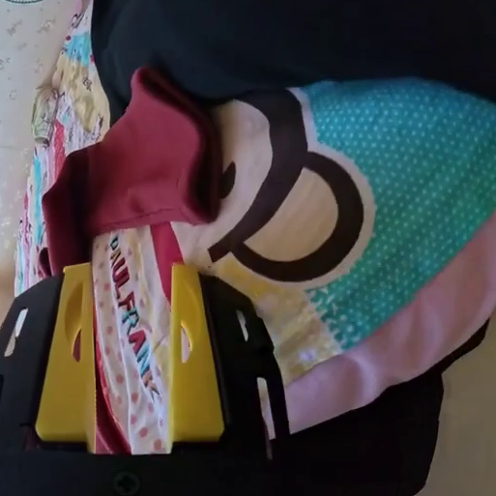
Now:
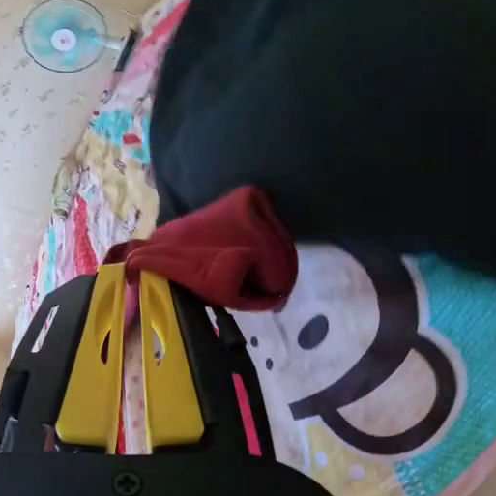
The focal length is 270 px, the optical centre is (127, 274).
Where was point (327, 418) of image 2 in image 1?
[236, 252]
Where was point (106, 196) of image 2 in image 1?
[77, 114]
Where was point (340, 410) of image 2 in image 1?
[247, 242]
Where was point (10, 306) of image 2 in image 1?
[7, 243]
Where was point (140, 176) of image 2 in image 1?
[101, 87]
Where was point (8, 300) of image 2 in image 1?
[4, 237]
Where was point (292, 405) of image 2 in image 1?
[211, 249]
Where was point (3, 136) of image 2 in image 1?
out of view
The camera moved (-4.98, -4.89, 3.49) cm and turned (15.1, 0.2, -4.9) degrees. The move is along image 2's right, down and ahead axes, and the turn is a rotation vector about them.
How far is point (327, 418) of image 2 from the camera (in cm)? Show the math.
Same point in image 1: (236, 252)
Lens distortion: too large to triangulate
Depth ≈ 11.7 cm
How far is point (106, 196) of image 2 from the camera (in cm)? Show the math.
Same point in image 1: (77, 114)
Lens distortion: too large to triangulate
Depth ≈ 65.5 cm
